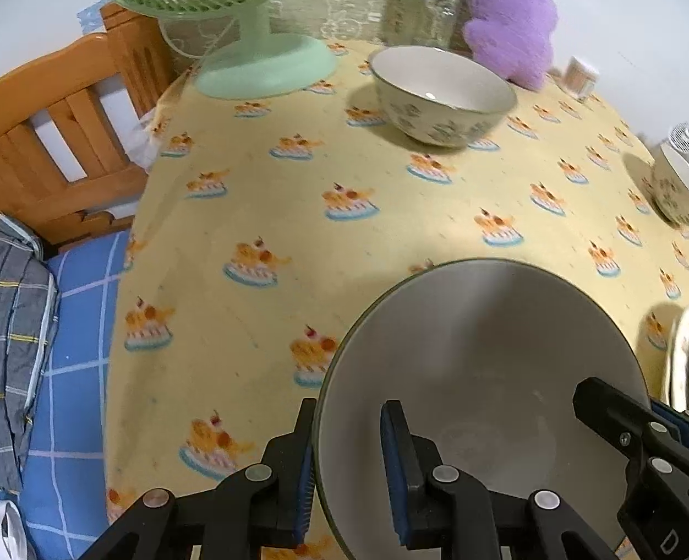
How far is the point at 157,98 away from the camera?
1.332 feet

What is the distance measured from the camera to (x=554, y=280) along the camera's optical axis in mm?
112

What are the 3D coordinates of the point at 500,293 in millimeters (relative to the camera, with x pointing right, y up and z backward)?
(60, -4, -121)

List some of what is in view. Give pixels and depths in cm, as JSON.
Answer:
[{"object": "table", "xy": [235, 184], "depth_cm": 24.9}, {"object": "blue checked sheet", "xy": [70, 377], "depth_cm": 44.0}, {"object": "grey bowl", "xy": [483, 377], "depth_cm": 13.2}]

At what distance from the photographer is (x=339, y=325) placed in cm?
19.8

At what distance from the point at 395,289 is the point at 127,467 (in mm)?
181

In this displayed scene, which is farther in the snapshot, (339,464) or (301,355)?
(301,355)

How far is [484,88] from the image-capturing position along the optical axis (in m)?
0.26

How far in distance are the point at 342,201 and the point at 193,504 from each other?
217 mm

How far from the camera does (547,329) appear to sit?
120 millimetres

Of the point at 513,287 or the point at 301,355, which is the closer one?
the point at 513,287

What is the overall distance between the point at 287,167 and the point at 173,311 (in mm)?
143

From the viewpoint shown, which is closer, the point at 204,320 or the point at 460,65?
the point at 204,320

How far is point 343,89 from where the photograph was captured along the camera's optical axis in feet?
1.08

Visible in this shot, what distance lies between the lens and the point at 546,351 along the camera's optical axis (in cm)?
12.3

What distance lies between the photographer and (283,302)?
203 mm

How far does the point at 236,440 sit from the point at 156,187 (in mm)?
212

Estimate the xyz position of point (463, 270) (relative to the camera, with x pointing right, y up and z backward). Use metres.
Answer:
(0.043, 0.004, -0.117)
